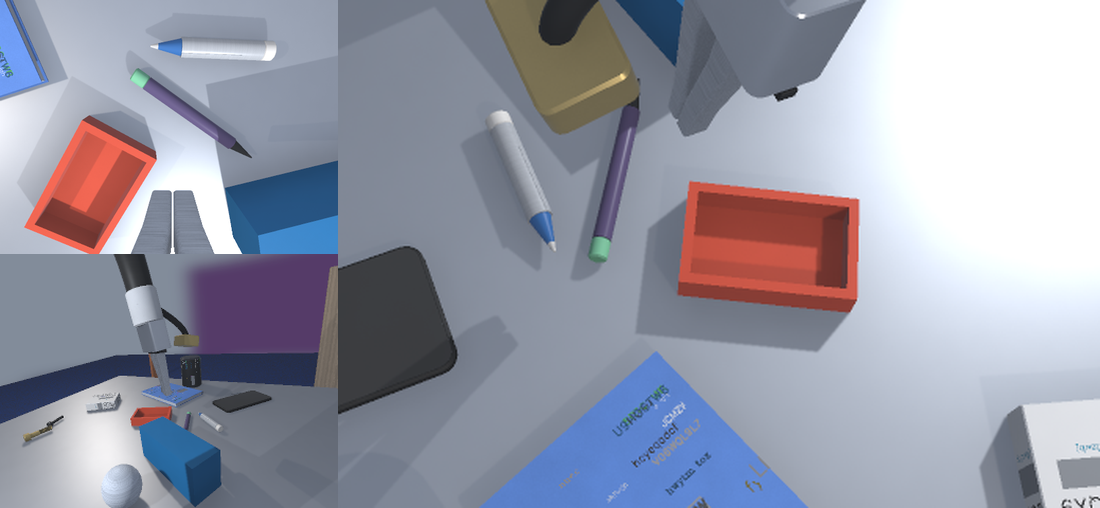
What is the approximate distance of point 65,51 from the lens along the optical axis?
6.43 inches

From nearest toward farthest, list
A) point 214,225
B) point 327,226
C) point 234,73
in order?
point 327,226 → point 234,73 → point 214,225

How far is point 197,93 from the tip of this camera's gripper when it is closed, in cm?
9.8

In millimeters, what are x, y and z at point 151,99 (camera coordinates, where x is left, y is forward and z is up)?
(14, 177, 21)

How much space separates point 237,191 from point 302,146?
7.3cm

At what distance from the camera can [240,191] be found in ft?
0.626

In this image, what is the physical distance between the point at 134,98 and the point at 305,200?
0.149 meters

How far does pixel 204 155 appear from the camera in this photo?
192mm

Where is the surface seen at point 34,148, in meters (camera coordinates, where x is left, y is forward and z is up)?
(0.107, 0.177, -0.017)

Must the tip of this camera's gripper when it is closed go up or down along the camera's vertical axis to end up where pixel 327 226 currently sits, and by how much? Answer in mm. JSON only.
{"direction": "down", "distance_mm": 28}

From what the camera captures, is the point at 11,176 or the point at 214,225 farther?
the point at 214,225

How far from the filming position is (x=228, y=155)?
0.194m

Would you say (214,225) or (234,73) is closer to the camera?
(234,73)

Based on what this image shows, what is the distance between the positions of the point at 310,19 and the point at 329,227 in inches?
6.04

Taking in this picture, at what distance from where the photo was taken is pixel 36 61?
162 millimetres

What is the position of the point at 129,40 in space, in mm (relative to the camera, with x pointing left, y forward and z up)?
(30, 166, 65)

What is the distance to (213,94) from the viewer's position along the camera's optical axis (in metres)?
0.181

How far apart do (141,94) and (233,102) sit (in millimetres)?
76

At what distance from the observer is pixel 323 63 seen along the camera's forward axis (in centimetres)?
18.4

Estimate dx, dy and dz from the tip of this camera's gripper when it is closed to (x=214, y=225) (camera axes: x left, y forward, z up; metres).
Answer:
(-0.041, 0.100, -0.056)

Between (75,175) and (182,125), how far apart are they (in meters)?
0.097

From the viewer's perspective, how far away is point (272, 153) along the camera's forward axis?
198mm

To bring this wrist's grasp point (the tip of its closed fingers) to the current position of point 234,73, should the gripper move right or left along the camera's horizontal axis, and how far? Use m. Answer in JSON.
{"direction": "right", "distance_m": 0.051}

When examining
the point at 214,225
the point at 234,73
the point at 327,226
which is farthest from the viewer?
the point at 214,225

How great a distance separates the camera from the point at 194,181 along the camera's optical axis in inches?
7.75
